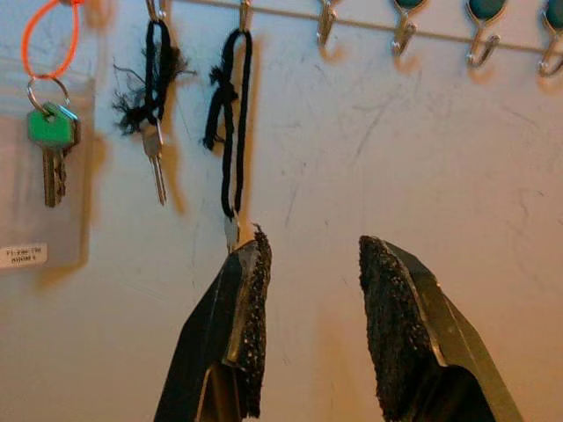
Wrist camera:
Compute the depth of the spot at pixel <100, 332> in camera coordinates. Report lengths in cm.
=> 19.9 cm.
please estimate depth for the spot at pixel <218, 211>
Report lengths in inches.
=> 7.6 in.
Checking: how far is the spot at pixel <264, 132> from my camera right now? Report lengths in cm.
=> 19.0 cm.
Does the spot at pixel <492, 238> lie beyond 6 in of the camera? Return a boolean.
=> True
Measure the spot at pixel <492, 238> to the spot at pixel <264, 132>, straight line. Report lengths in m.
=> 0.138 m.
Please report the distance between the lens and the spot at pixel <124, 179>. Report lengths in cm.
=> 18.6 cm.
